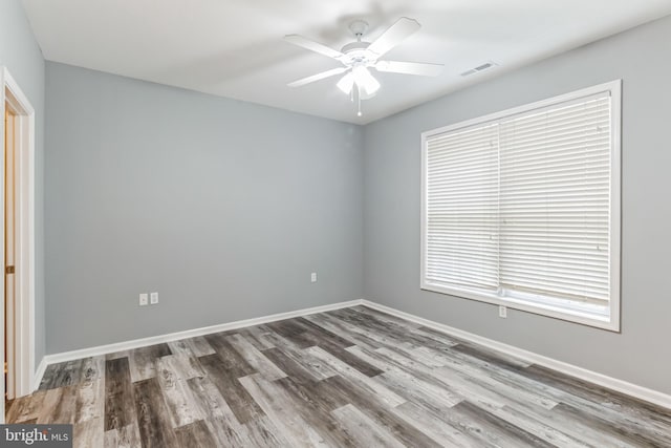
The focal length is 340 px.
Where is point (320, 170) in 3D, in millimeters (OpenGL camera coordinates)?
(-213, 749, -4754)

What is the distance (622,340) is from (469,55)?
2.57 m

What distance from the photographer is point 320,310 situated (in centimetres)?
472

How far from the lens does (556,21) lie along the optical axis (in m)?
2.44

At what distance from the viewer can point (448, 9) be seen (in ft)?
7.56

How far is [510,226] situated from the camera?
11.0 feet

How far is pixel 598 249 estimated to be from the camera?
271 centimetres

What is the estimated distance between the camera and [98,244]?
3271 mm

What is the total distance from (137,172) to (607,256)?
430 centimetres

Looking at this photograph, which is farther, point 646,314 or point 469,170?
point 469,170

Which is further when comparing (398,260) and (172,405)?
(398,260)

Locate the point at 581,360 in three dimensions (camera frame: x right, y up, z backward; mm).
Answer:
(2016, -1118, -2783)

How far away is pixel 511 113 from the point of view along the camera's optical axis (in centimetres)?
326

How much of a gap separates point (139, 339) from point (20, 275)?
4.37 ft

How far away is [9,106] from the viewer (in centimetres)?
228

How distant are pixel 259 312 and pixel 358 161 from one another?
2575 millimetres

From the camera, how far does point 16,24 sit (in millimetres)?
2129

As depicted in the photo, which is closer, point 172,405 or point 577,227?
point 172,405

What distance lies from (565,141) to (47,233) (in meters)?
4.63

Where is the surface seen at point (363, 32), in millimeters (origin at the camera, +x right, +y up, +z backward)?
(208, 1439, -2545)

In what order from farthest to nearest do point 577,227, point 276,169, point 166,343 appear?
point 276,169, point 166,343, point 577,227

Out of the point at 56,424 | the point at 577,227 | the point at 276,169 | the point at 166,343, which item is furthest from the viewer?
the point at 276,169

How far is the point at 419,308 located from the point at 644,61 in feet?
10.1
